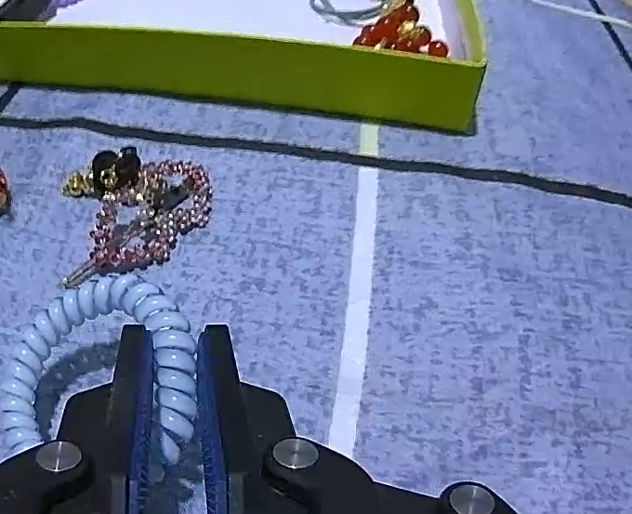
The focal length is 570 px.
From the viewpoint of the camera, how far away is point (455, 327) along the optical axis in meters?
0.17

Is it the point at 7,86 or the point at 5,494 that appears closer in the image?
the point at 5,494

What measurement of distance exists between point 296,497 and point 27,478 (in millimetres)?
36

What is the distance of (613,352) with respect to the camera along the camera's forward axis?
0.545 ft

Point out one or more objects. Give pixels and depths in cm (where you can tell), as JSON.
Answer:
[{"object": "pink beaded clip", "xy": [151, 209], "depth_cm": 17.7}, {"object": "green box", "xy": [174, 65], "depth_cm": 20.9}, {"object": "pale blue coil tie", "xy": [77, 312]}]

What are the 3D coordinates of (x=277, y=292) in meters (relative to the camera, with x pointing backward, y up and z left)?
(-0.169, -0.010, 0.011)

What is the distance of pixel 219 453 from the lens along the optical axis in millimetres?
79

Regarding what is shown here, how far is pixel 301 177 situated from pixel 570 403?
0.383 feet

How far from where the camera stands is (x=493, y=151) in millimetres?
218

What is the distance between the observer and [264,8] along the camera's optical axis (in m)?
0.27

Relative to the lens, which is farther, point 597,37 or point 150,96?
point 597,37

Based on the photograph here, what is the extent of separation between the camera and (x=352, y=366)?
0.515 feet

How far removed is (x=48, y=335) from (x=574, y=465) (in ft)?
0.47

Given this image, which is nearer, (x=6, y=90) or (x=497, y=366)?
(x=497, y=366)

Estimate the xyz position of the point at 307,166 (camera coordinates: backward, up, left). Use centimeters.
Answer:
(-20.2, 3.2, 0.3)

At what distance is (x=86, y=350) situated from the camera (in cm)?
14.1

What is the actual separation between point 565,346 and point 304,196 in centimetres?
10.0

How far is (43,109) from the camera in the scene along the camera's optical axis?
0.690ft
